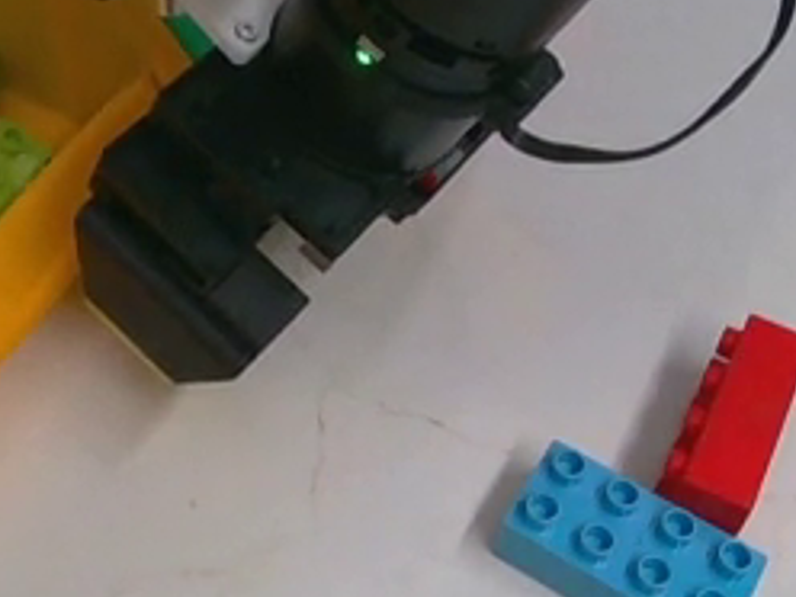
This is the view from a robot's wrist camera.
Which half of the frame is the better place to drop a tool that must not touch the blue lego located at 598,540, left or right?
left

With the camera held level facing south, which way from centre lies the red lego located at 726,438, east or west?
west

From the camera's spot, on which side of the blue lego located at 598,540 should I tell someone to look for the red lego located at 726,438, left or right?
right

